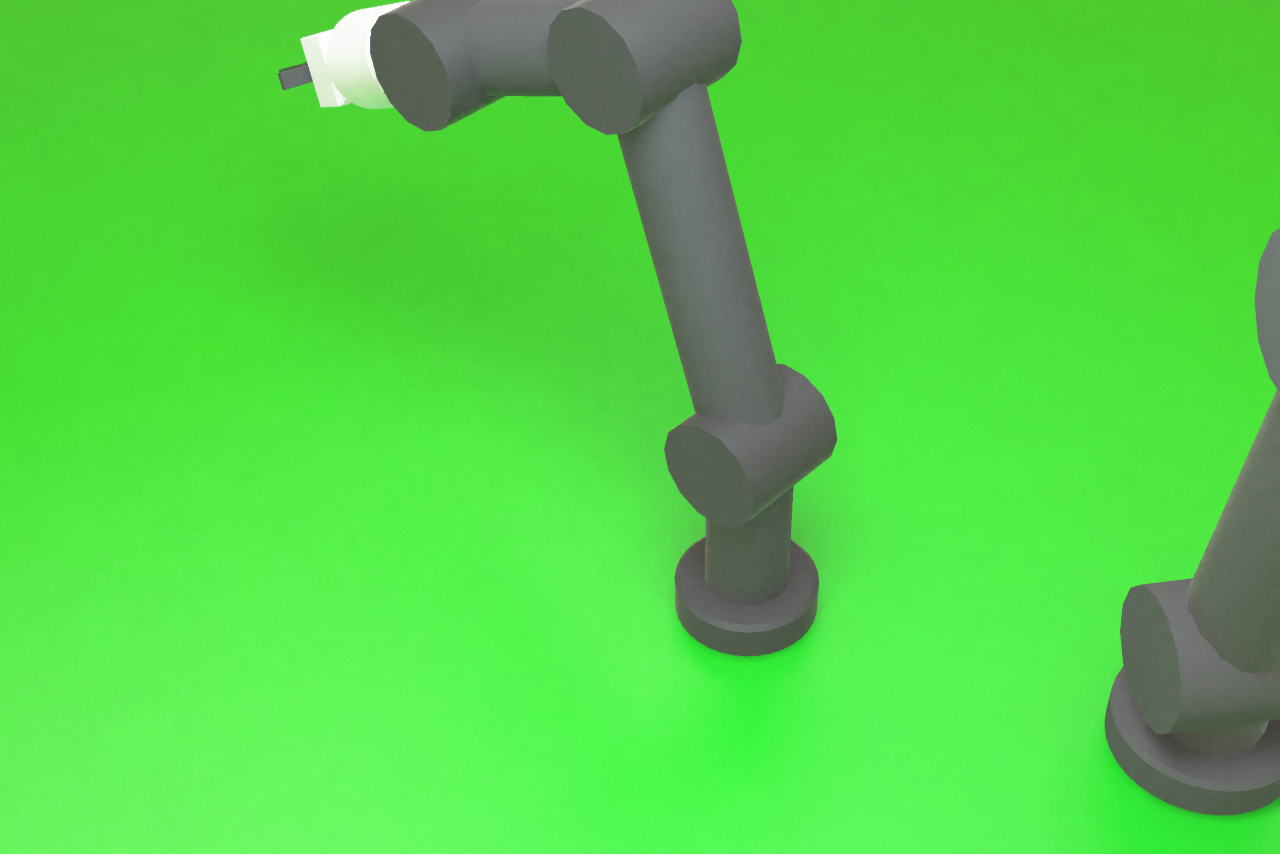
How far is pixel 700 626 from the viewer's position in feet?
4.26

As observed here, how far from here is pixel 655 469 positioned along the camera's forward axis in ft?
4.81

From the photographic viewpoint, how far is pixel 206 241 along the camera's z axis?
173.6 cm

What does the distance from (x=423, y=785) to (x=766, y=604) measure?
0.948 ft

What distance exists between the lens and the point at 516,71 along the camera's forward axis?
44.22 inches

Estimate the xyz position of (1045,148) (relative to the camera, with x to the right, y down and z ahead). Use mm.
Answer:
(435, -299, 1836)

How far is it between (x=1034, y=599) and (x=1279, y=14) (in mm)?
1048

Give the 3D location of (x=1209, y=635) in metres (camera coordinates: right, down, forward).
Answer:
(0.371, 0.136, 1.115)

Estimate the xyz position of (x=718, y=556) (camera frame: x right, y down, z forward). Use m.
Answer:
(0.059, 0.097, 1.278)

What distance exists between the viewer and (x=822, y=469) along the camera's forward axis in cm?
146.2

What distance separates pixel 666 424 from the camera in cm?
151.0

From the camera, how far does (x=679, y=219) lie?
1119 millimetres

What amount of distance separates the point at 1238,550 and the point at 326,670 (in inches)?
26.25

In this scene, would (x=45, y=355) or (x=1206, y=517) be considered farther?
(x=45, y=355)

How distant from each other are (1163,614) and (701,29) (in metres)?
0.49

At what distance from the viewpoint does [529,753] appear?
124.1 cm

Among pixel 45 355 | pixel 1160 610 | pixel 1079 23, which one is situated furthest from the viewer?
pixel 1079 23

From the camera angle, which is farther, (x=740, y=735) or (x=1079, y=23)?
(x=1079, y=23)

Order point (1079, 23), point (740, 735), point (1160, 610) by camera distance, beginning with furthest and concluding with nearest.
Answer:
point (1079, 23) > point (740, 735) > point (1160, 610)

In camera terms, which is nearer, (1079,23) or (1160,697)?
(1160,697)

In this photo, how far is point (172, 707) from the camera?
1280 mm

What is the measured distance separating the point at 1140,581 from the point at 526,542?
493 mm

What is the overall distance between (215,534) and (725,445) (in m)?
0.48
